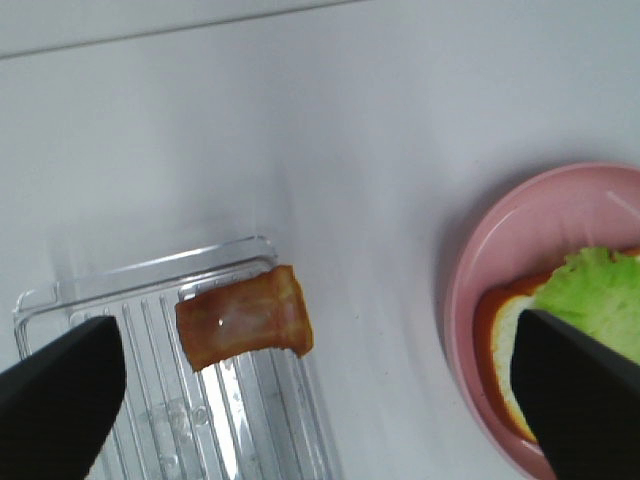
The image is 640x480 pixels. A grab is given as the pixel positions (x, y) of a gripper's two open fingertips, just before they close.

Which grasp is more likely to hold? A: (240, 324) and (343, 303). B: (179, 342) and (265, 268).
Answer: A

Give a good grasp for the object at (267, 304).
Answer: [[274, 227], [313, 387]]

